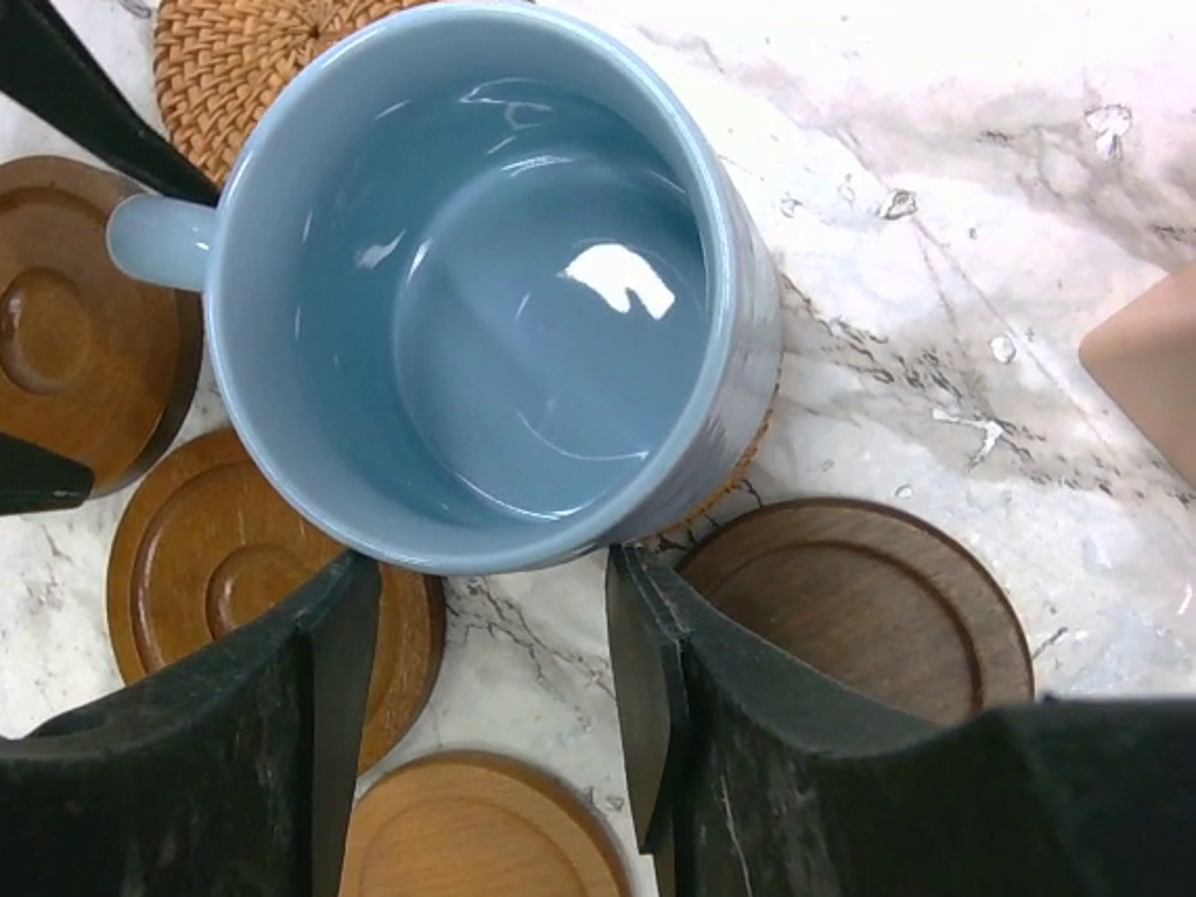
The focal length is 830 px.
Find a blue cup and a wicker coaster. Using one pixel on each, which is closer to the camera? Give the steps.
Blue cup: pixel (480, 265), depth ≈ 19.9 cm
Wicker coaster: pixel (244, 15), depth ≈ 23.7 cm
Comparison: 19.9 < 23.7
Answer: blue cup
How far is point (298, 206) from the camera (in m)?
0.155
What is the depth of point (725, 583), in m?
0.204
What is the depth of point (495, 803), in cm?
22.4
